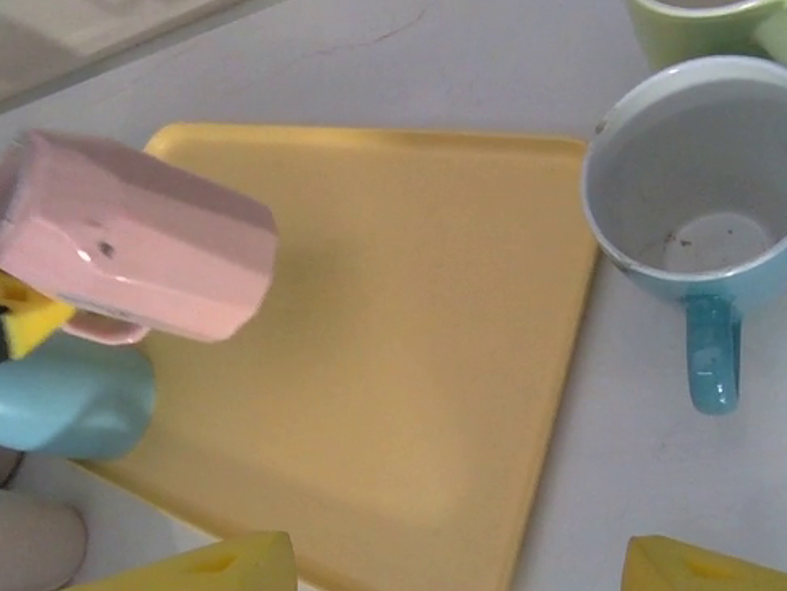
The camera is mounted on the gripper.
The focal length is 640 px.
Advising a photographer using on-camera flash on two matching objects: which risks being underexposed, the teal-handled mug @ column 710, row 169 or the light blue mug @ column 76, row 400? the light blue mug
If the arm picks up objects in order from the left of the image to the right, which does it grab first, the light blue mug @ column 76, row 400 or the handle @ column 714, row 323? the light blue mug
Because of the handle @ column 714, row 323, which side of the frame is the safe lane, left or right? left
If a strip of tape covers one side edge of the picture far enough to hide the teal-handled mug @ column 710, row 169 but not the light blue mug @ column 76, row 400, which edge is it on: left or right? right
